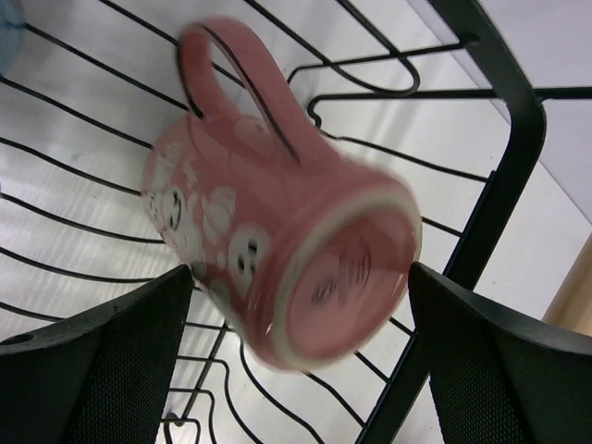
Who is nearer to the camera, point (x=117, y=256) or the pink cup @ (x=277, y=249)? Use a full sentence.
Comparing point (x=117, y=256) and the pink cup @ (x=277, y=249), the smaller distance from the camera belongs to the pink cup @ (x=277, y=249).
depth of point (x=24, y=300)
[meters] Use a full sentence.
From the viewpoint of this photo, point (x=24, y=300) is 0.206 meters away.
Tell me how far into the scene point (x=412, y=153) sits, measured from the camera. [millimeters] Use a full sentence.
Point (x=412, y=153) lies at roughly 324 millimeters from the camera.
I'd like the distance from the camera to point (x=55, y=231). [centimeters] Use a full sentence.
The distance between the lens and point (x=55, y=231) is 20.3 centimeters.
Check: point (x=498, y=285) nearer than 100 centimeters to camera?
yes
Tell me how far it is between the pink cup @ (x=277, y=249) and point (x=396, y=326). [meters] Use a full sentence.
Measured point to point, the pink cup @ (x=277, y=249) and point (x=396, y=326) are 0.337 meters apart.
